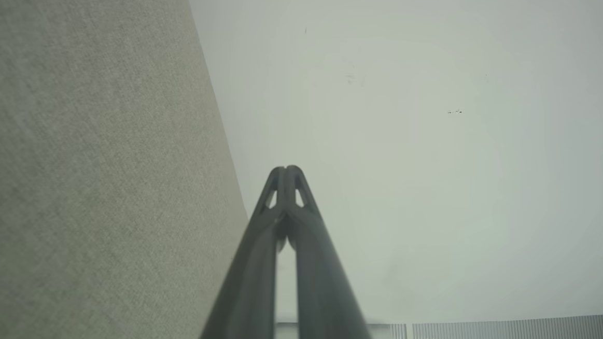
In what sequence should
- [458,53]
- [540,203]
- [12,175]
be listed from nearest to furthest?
[12,175]
[458,53]
[540,203]

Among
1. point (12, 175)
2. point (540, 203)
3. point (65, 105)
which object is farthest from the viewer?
point (540, 203)

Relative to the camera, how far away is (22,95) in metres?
0.121

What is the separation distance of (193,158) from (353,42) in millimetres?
418

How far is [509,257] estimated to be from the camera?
2.878ft

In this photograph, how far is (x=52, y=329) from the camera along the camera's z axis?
137 millimetres

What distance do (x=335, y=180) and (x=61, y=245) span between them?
0.657 metres

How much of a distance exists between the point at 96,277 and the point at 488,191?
90.8 cm

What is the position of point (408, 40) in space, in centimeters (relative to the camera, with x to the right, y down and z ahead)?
(22.7, -27.6, 52.8)

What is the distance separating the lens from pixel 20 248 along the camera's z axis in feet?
0.397

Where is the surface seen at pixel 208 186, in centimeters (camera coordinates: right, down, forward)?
(-12.3, 2.2, 33.7)

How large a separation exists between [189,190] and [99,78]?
14.8 cm

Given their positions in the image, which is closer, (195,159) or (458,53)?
(195,159)

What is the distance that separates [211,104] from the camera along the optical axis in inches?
14.49

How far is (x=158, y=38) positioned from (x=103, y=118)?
4.62 inches

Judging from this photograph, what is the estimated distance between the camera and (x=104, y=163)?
0.568 feet

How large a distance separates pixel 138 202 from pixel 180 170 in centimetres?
7.0

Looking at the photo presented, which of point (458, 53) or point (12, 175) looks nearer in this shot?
point (12, 175)

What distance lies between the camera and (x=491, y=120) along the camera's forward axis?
2.118 ft

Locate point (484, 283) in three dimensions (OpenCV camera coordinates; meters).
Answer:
(0.668, 0.417, 0.945)

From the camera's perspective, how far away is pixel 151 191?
0.728 ft

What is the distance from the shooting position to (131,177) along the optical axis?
20.0cm

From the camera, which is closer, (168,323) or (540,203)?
(168,323)
